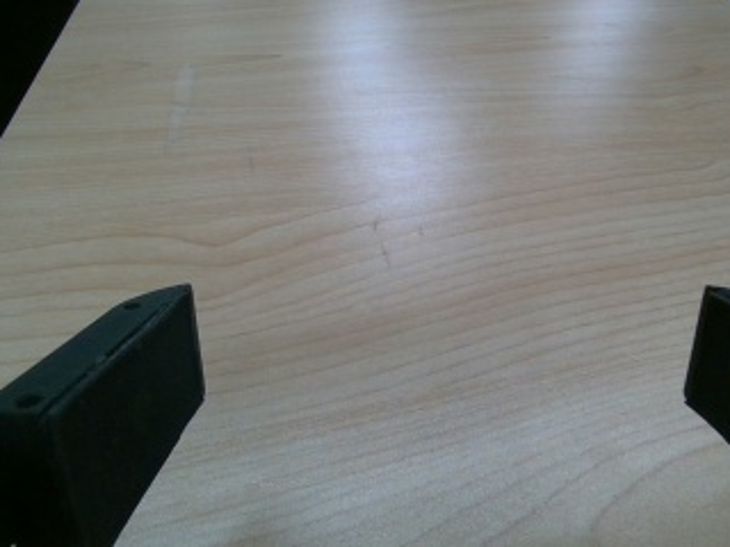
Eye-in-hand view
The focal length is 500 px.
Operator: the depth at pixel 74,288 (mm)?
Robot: 166 millimeters from the camera.
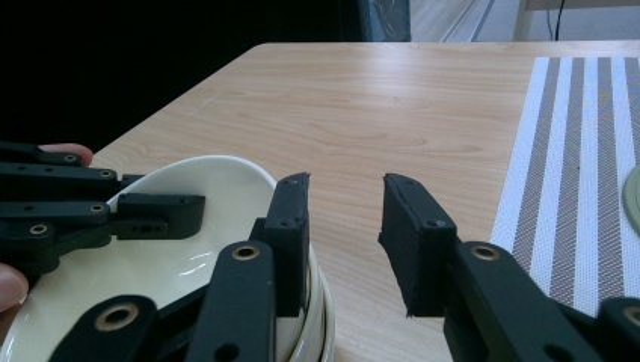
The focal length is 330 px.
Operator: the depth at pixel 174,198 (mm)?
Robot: 162 millimeters from the camera.
